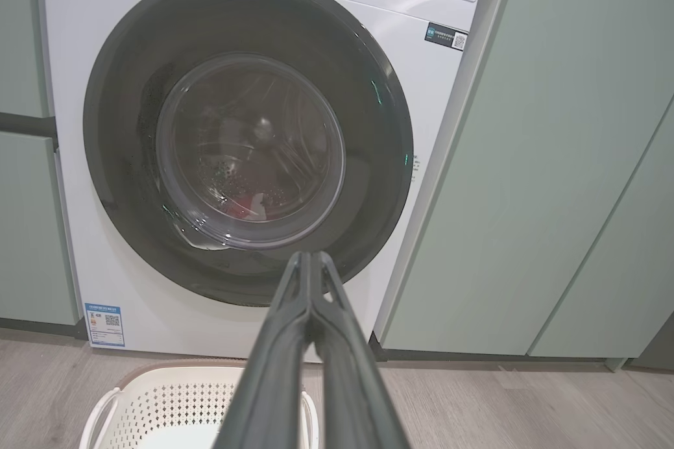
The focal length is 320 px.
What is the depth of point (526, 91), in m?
0.530
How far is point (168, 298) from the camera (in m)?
0.640
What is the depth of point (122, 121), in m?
0.474
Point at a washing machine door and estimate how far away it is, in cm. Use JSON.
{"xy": [246, 151], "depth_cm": 55.2}
